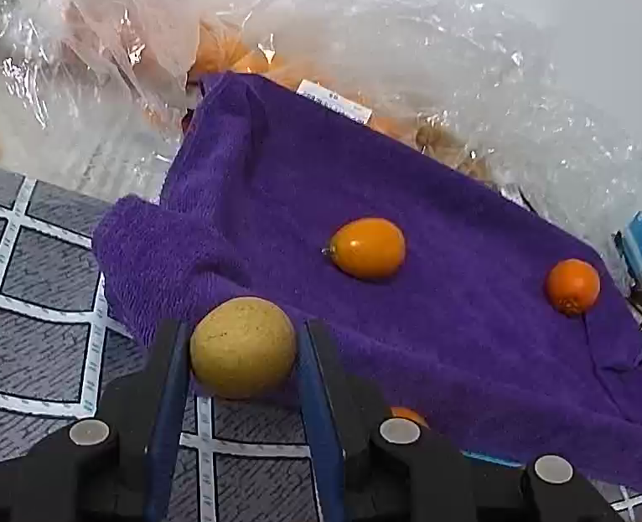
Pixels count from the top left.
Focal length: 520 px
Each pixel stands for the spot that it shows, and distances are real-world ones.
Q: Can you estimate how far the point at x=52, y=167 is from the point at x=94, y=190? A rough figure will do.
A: About 0.02m
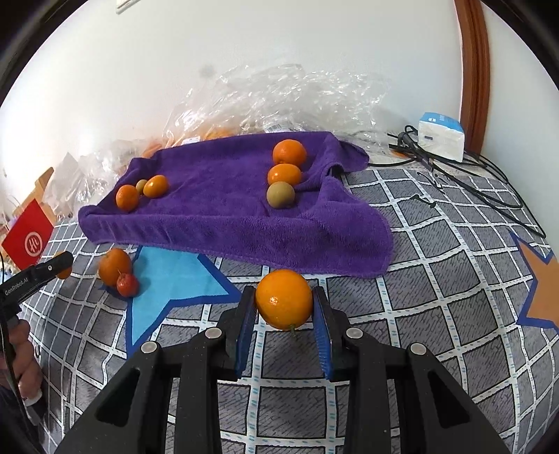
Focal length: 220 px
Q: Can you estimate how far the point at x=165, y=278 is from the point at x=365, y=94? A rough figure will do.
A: About 0.41m
